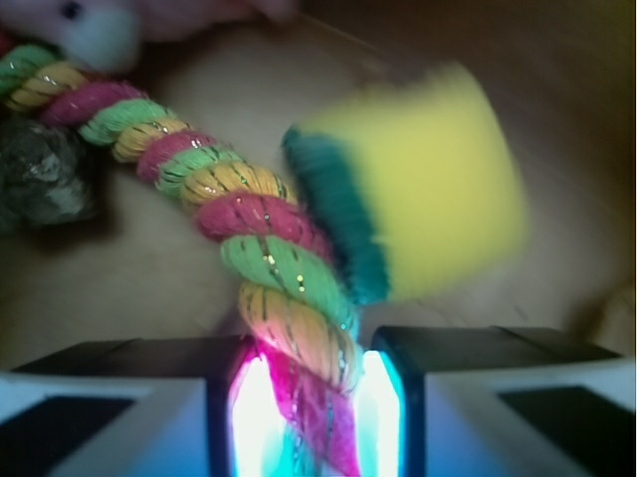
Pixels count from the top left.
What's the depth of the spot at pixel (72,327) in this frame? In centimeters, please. Seen from the camera, the spot at pixel (72,327) lies at a depth of 9.5 centimeters.
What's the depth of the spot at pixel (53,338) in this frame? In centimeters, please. Seen from the camera, the spot at pixel (53,338) lies at a depth of 9.4 centimeters.
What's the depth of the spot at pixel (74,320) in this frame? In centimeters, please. Seen from the camera, the spot at pixel (74,320) lies at a depth of 9.5 centimeters.
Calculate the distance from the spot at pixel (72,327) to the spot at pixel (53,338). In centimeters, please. The 3D distance between the spot at pixel (72,327) and the spot at pixel (53,338) comes to 0.7 centimeters.
